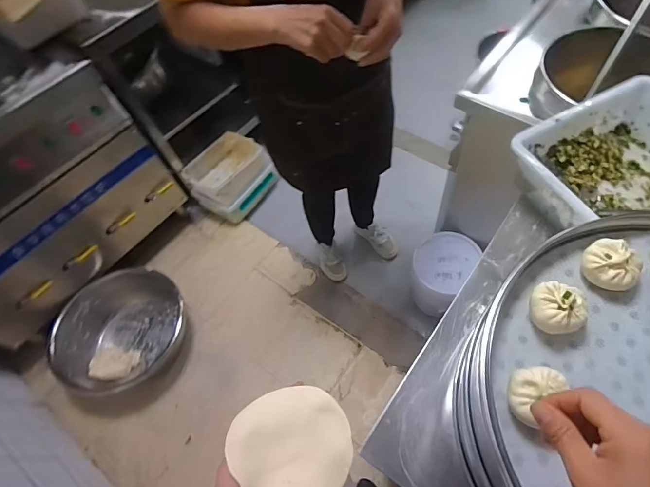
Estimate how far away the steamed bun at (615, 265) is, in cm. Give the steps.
Edges: (580, 266), (642, 266)
Real size: about 8.2 cm
Size in pixels = 642 - 580 = 62 px
Focal length: about 370 px
Distance = focal length * real size / size in pixels = 370 * 8.2 / 62 = 48.9 cm
